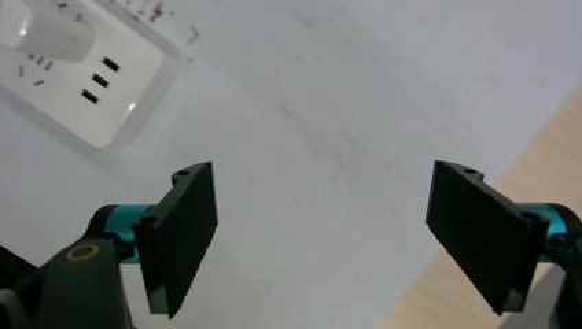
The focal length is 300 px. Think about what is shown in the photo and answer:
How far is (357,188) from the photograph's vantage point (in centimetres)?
25.3

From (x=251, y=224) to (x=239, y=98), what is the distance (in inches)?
4.17

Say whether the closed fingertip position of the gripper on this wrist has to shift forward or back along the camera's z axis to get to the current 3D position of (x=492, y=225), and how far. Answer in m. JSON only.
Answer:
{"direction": "back", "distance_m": 0.037}

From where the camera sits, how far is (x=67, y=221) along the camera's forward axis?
0.827 feet

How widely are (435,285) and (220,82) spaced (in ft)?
0.88

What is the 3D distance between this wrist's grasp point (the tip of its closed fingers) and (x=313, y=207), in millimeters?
145

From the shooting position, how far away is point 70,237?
25.4 cm

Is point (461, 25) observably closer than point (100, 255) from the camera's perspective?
No

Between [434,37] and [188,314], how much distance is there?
315mm

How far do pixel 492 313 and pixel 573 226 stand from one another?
282mm

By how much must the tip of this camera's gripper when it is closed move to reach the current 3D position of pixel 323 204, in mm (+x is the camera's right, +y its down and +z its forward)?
(19, 28, 142)

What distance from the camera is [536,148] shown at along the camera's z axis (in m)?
0.27

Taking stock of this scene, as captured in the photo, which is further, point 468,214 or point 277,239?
point 277,239

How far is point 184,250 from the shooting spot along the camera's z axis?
79mm

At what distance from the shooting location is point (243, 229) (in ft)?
0.84

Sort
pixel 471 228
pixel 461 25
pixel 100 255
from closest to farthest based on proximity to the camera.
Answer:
pixel 100 255 < pixel 471 228 < pixel 461 25

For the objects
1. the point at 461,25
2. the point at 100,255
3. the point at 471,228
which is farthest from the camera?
the point at 461,25

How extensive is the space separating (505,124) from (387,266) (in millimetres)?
157

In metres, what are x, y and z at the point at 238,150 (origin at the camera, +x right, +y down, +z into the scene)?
(-0.043, -0.012, 0.247)

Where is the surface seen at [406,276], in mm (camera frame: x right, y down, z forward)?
(103, 100, 264)

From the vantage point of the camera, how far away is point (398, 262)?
0.860ft

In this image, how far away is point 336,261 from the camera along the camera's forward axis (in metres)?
0.26

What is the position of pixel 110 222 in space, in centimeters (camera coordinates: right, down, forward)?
(-4.6, 1.5, 7.6)

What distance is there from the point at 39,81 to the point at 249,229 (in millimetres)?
189

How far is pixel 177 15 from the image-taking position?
0.23 meters

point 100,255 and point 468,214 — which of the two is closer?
point 100,255

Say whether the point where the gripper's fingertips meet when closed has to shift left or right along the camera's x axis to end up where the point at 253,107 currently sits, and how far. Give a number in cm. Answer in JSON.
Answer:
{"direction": "left", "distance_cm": 3.9}
